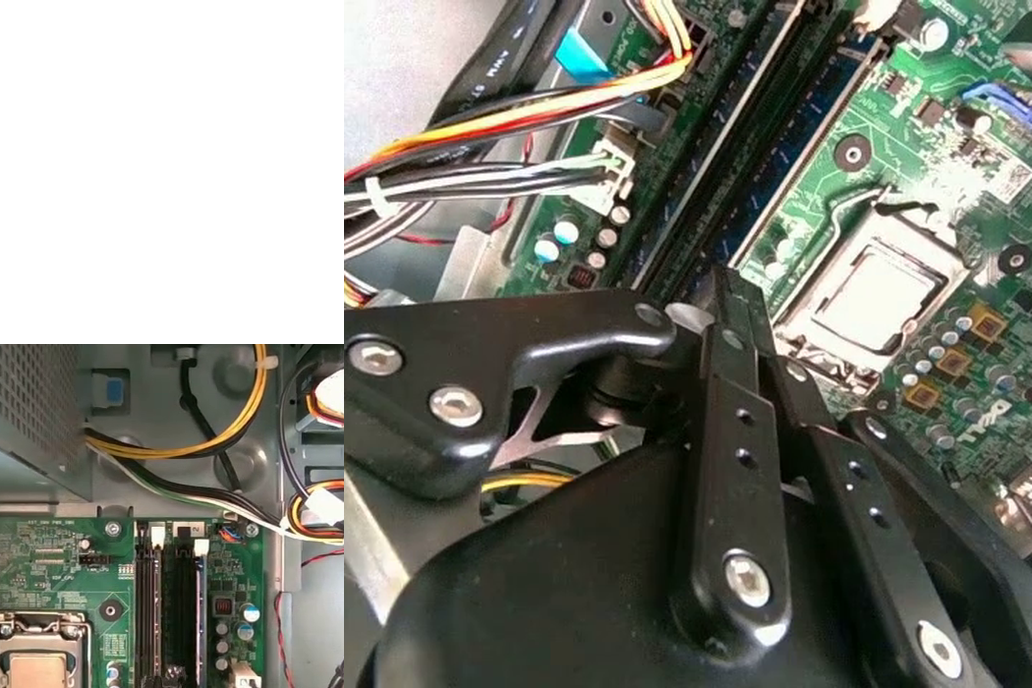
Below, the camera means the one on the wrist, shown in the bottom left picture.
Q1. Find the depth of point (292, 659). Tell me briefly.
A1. Somewhere near 0.218 meters.

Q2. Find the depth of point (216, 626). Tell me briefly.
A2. Somewhere near 0.195 meters.

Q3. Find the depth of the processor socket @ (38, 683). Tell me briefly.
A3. Somewhere near 0.192 meters.

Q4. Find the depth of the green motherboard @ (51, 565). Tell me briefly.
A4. Somewhere near 0.202 meters.

